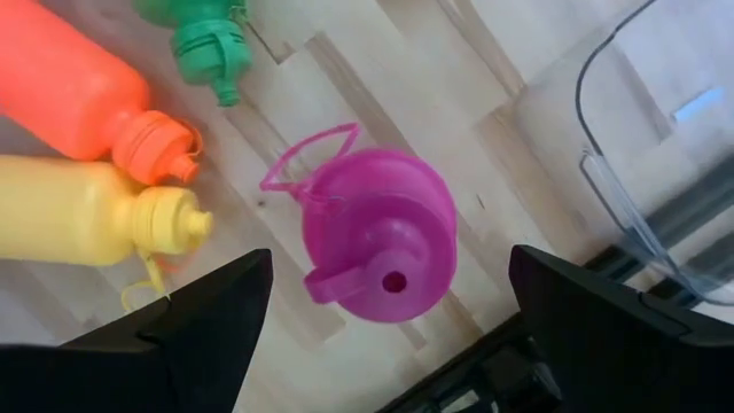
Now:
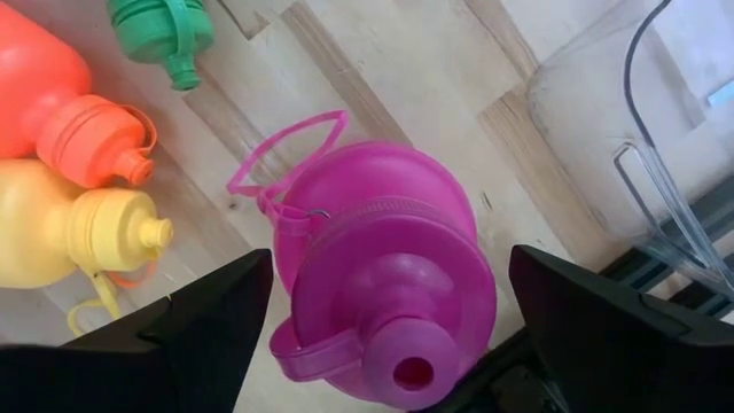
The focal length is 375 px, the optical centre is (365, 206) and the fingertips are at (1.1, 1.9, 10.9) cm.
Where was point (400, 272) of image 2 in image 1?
[392, 232]
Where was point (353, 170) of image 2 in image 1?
[363, 168]
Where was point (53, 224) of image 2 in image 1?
[121, 214]
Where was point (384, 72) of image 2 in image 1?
[393, 92]
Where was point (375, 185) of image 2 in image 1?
[380, 179]
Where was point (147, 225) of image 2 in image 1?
[193, 217]
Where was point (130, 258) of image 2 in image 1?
[180, 244]
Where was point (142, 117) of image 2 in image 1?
[192, 128]
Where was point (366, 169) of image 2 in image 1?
[373, 168]
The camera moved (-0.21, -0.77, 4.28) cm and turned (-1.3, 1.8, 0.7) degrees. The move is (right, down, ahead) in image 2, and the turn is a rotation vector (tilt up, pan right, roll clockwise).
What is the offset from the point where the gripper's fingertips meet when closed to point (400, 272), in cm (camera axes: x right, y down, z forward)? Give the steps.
Same point in image 1: (392, 232)
Lens distortion: small
With the camera's turn undone = (392, 232) rotated by (1.3, -1.8, -0.7) degrees = (380, 223)
Shift in y = 223 - 272 = -49 px
Pixels from centre = 223 - 206 = 17 px
Depth = (focal length * move down - pixels from centre * move ahead) / shift = (375 * (-0.77) - 17 * 4.28) / (-49) = (-288.75 - 72.76) / (-49) = -361.51 / (-49) = 7.4 cm
Right of the camera = (x - centre x) * depth / focal length = (400 - 365) * 7.4 / 375 = 0.7 cm
Down from the camera = (y - centre y) * depth / focal length = (272 - 206) * 7.4 / 375 = 1.3 cm
From the fingertips = (right, down, depth) - fingertips = (0.7, 1.3, 7.4) - (1.1, 1.9, 10.9) = (-0.4, -0.6, -3.5) cm
Would the fingertips close on that exact spot? maybe
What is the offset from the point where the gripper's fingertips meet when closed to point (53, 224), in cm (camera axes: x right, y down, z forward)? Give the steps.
Same point in image 1: (121, 214)
Lens distortion: small
With the camera's turn undone = (121, 214) rotated by (1.3, -1.8, -0.7) degrees = (104, 209)
Shift in x = 104 - 53 = 51 px
Pixels from centre = 104 - 365 = -261 px
Depth = (focal length * move right - pixels from centre * move ahead) / shift = (375 * (-0.21) - (-261) * 4.28) / 51 = (-78.75 - (-1117.08)) / 51 = 1038.33 / 51 = 20.4 cm
Right of the camera ~ -17.2 cm
Down from the camera ~ 1.0 cm
From the fingertips = (right, down, depth) - fingertips = (-17.2, 1.0, 20.4) - (1.1, 1.9, 10.9) = (-18.3, -0.9, 9.5) cm
Would the fingertips close on that exact spot? no
